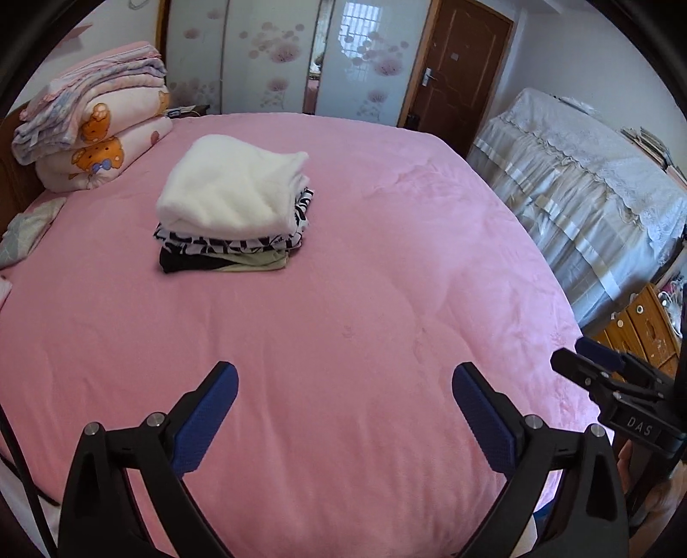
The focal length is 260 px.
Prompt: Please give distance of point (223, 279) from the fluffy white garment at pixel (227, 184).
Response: Roughly 17.7 centimeters in a straight line.

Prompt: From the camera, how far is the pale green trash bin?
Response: I can't tell, because I don't see any pale green trash bin.

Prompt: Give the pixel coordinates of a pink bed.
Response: (344, 326)

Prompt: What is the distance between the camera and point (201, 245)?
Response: Depth: 44.0 centimeters.

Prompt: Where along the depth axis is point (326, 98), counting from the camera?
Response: Somewhere near 168.0 centimeters.

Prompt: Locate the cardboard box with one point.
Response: I'd need a view that shows the cardboard box, and this one doesn't.

